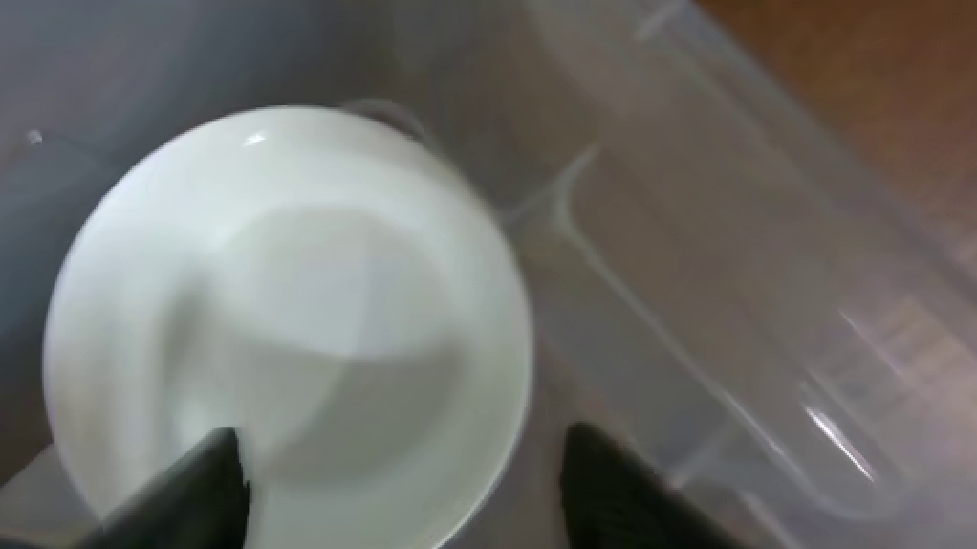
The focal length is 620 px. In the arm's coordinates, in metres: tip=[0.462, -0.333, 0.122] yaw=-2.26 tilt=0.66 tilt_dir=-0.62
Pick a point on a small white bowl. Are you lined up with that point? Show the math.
Small white bowl: at (291, 333)
Where the gripper would land if lowered straight down: (425, 412)
Gap right in the image ≈ -0.043 m
Gap up in the image ≈ 0.023 m
Image right, in the arm's axes = (cos(yaw), sin(yaw)) = (cos(-2.26), sin(-2.26)) = (-0.636, -0.772)
Image up, in the arm's axes = (-sin(yaw), cos(yaw)) = (0.772, -0.636)
Move = gap right · image right + gap up · image up = -0.043 · (-0.636, -0.772) + 0.023 · (0.772, -0.636) = (0.045, 0.019) m
New position = tip + move = (0.462, -0.333) + (0.045, 0.019) = (0.507, -0.314) m
Length of the move = √(0.045² + 0.019²) = 0.049 m
Lined up (within 0.02 m)? 0.049 ≥ 0.02, so no
